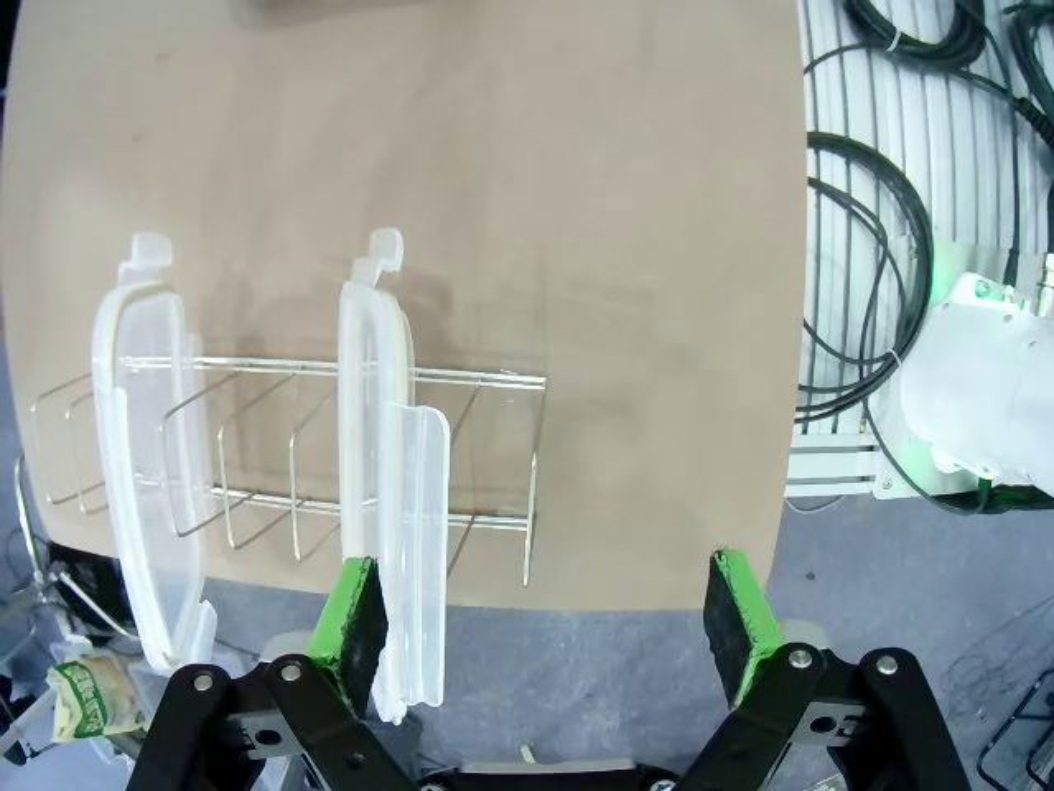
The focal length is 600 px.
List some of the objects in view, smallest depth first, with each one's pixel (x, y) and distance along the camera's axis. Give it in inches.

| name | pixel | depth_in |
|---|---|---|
| clear plastic lid | [394, 452] | 7.7 |
| white plastic device | [394, 452] | 7.7 |
| clear plastic lid | [145, 284] | 9.0 |
| white plastic device | [977, 383] | 14.1 |
| coiled black cable | [964, 40] | 14.2 |
| metal wire rack | [73, 396] | 14.4 |
| coiled black cable | [873, 373] | 17.7 |

